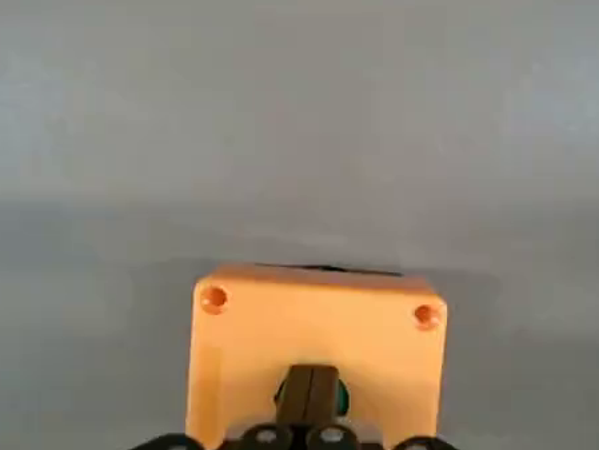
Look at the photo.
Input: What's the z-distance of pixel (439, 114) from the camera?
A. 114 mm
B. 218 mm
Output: B
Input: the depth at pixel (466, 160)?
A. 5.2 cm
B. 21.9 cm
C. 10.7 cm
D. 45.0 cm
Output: B
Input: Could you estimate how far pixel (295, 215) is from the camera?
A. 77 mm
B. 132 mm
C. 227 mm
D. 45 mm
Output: C
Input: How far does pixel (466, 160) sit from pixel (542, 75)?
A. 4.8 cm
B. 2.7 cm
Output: A
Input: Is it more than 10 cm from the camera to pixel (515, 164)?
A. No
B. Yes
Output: B
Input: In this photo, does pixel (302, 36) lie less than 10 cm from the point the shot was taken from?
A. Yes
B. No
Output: B
